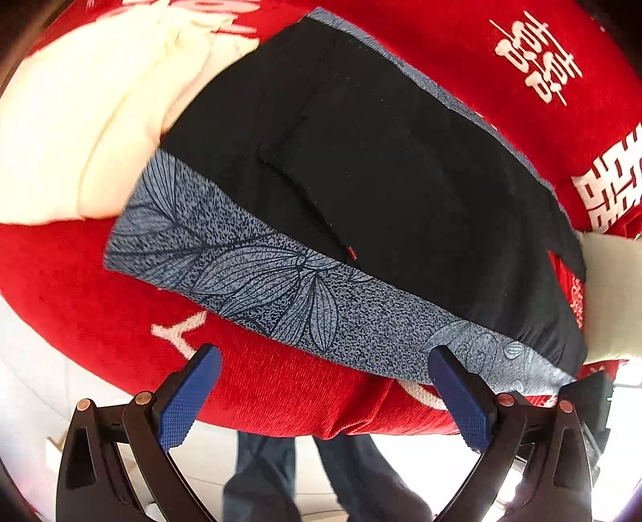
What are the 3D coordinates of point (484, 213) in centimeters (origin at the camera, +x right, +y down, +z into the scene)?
(15.3, -5.7, 19.4)

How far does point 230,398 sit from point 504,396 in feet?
0.509

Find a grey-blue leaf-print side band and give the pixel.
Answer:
(304, 304)

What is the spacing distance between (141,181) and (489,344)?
29.5 cm

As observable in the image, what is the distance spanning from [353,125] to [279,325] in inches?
5.93

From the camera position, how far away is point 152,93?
0.115 meters

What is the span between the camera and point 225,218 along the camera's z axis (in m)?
0.129

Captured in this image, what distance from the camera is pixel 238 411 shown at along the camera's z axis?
0.146 m

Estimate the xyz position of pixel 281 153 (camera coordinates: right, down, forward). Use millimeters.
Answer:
(-27, -75, 141)

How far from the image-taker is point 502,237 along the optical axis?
0.645ft

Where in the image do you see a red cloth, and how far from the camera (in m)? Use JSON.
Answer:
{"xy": [280, 385], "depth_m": 0.148}

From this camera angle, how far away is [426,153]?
7.19 inches

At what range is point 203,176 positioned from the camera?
0.124 m

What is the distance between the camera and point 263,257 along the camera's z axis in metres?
0.135

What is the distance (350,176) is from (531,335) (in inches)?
10.07

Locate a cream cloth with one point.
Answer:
(80, 120)

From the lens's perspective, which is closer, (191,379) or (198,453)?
(191,379)

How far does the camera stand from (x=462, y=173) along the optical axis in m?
0.194

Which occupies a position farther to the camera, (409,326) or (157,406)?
(409,326)
